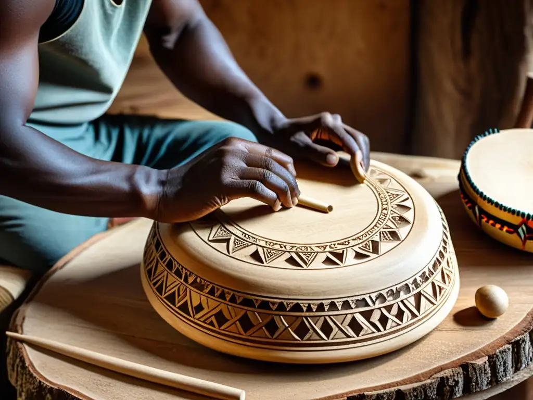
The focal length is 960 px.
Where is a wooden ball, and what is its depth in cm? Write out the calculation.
Location: (491, 301)
Edges: (478, 289), (505, 312)
Span in pixels = √((505 - 478)² + (312 - 289)²) = 35 px
Actual span ≈ 3.9 cm
Depth = focal length · actual span / span in pixels = 960 · 3.9 / 35 = 107.0 cm
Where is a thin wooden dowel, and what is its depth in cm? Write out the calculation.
Location: (314, 203)
Edges: (297, 198), (332, 209)
Span in pixels = √((332 - 297)² + (209 - 198)²) = 37 px
Actual span ≈ 4.0 cm
Depth = focal length · actual span / span in pixels = 960 · 4.0 / 37 = 103.8 cm
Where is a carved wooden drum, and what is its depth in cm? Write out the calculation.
Location: (309, 272)
Edges: (145, 289), (454, 254)
Span in pixels = √((454 - 145)² + (289 - 254)²) = 311 px
Actual span ≈ 32.2 cm
Depth = focal length · actual span / span in pixels = 960 · 32.2 / 311 = 99.4 cm
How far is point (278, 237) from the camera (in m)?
1.014
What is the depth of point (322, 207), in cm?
105.5
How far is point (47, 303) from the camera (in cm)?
112.8
